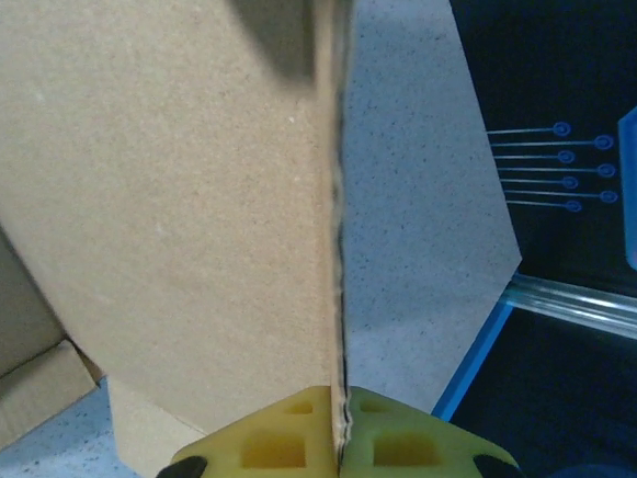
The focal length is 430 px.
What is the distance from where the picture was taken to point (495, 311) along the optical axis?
0.641 metres

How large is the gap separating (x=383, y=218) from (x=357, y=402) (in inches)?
13.48

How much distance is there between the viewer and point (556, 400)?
1.759 ft

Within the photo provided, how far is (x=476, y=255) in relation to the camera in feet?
1.787

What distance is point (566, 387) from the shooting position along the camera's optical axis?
541 mm

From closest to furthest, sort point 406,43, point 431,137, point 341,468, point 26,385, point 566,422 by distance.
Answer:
point 341,468, point 26,385, point 406,43, point 431,137, point 566,422

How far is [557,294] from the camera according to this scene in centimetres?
61.4

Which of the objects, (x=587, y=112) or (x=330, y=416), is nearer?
(x=330, y=416)

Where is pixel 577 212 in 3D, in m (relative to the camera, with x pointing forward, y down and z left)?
(0.516, -0.033, -0.318)

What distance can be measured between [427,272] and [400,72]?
212 mm

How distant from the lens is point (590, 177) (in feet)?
1.551

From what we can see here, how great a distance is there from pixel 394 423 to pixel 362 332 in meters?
0.354

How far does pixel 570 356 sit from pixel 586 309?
0.072 m

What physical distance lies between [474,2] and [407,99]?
119mm

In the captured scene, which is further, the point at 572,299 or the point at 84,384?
the point at 572,299

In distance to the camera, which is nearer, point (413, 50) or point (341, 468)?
point (341, 468)

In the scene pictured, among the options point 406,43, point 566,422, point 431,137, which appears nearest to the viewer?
point 406,43

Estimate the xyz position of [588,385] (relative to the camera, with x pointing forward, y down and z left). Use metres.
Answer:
(0.531, 0.188, -0.346)

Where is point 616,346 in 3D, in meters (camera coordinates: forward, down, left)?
(0.547, 0.143, -0.395)

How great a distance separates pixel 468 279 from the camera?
54.1 centimetres

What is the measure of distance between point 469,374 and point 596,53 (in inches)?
17.00

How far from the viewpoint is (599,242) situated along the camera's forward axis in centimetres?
52.8

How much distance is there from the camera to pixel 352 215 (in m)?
0.387
